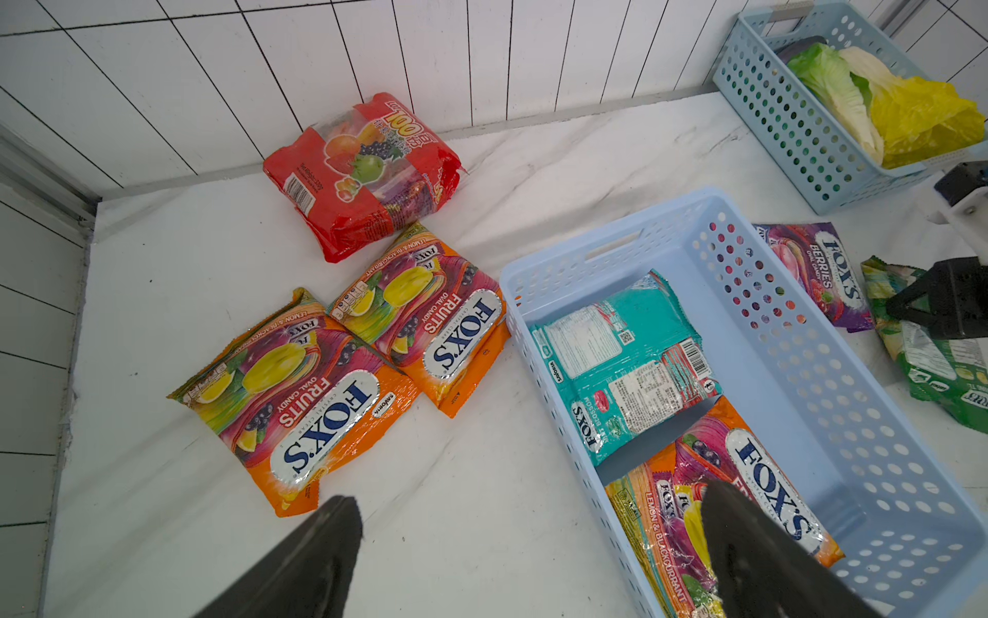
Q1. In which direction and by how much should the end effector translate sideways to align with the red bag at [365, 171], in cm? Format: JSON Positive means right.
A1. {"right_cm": -14.4}

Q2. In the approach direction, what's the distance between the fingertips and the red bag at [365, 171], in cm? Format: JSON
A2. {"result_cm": 30.9}

